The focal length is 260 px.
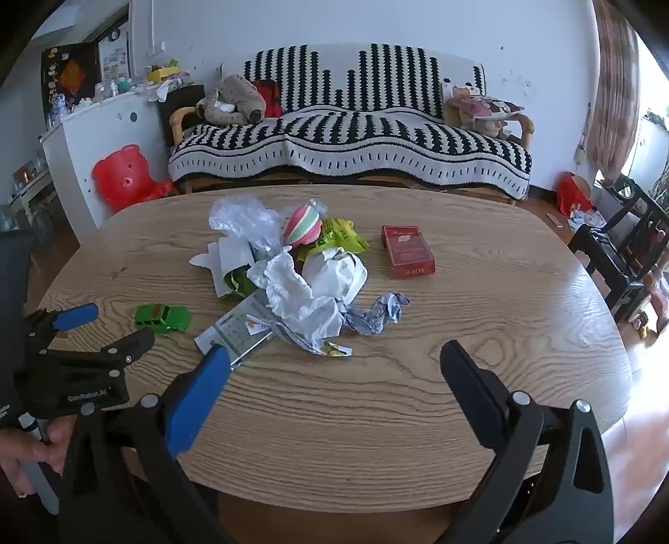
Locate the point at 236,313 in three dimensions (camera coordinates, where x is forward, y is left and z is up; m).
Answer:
(0.266, 0.110, -0.044)

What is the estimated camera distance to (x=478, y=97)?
34.01 inches

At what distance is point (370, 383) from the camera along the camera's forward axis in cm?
22.3

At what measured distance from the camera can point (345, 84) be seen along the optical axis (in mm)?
1141

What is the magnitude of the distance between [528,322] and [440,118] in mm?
1343

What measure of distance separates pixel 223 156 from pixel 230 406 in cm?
103.8

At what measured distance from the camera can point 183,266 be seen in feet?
1.146

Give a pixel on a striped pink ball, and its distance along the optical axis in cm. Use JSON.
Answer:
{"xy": [303, 224], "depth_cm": 29.6}

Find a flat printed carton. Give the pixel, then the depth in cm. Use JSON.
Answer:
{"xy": [238, 331], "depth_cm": 25.1}

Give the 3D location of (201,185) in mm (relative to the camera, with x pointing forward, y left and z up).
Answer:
(1065, 648, 429)

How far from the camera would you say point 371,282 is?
320 mm

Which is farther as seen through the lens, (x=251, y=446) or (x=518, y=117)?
(x=518, y=117)

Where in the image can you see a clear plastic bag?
[242, 218]

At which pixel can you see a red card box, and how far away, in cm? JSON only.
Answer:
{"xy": [407, 251], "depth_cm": 32.6}

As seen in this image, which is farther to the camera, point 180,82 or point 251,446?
point 180,82

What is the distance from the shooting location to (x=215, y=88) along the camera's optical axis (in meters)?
1.054

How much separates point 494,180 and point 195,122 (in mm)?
1486

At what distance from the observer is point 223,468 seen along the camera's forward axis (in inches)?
6.19

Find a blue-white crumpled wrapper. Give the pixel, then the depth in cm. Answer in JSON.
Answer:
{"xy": [376, 314], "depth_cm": 24.4}

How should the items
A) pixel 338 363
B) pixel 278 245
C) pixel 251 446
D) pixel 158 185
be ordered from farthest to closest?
pixel 158 185 > pixel 278 245 > pixel 338 363 > pixel 251 446

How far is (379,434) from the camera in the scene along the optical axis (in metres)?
0.186

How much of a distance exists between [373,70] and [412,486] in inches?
63.84
